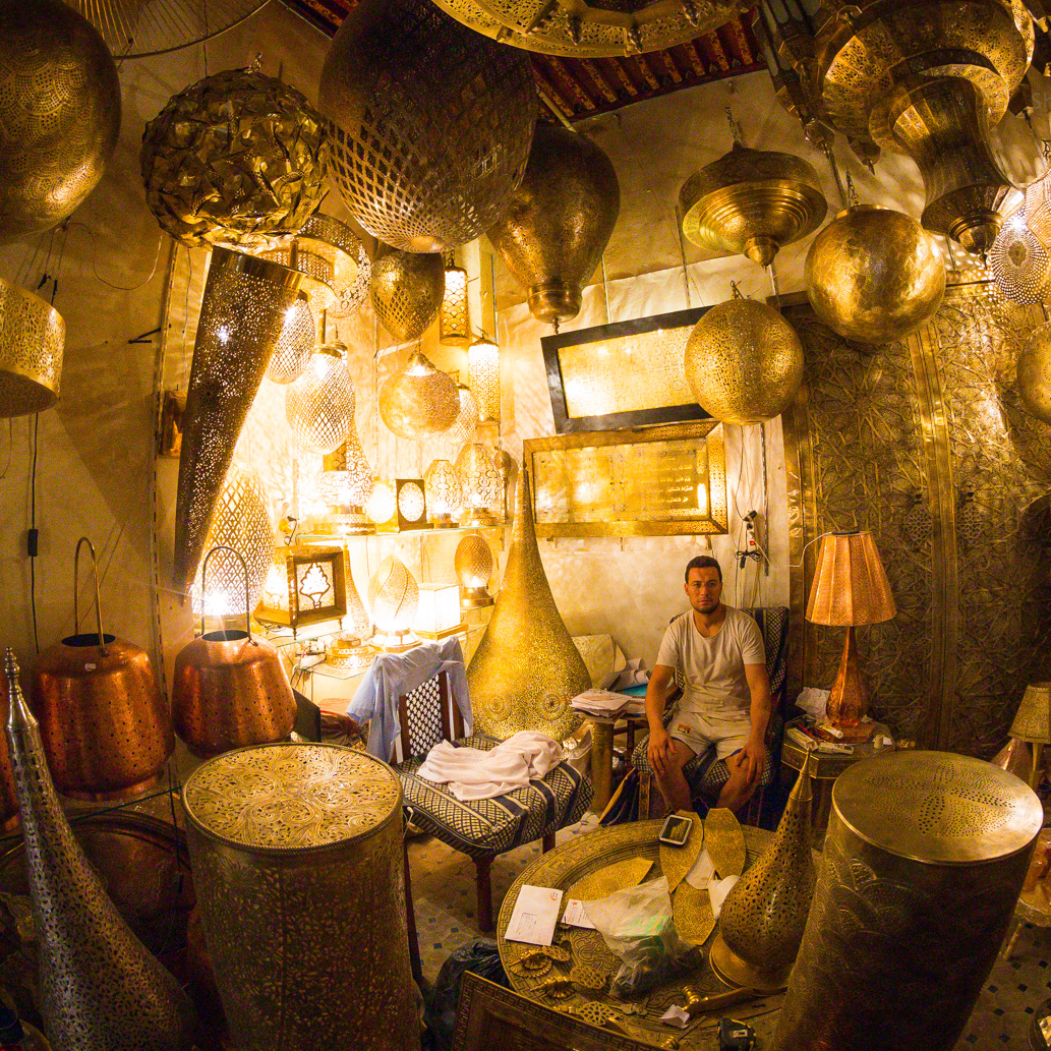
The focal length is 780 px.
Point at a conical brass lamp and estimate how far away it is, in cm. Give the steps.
Pixel: (525, 644)
Endpoints: (525, 466), (525, 726)
Apparent size = 726 - 466 = 260 px
Real size: about 139.6 cm
Distance = focal length * real size / apparent size = 780 * 139.6 / 260 = 418.8 cm
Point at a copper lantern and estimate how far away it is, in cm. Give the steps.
Pixel: (100, 710)
Endpoints: (76, 542), (116, 796)
Apparent size = sqrt((116 - 76)^2 + (796 - 542)^2) = 257 px
Real size: about 60.4 cm
Distance = focal length * real size / apparent size = 780 * 60.4 / 257 = 183.3 cm
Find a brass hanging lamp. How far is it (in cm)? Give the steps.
Pixel: (225, 388)
Endpoints: (178, 588), (257, 258)
Apparent size = sqrt((257 - 178)^2 + (588 - 258)^2) = 339 px
Real size: about 92.2 cm
Distance = focal length * real size / apparent size = 780 * 92.2 / 339 = 212.1 cm
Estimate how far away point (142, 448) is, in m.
2.54
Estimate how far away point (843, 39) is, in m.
1.96
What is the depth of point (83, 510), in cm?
235.2
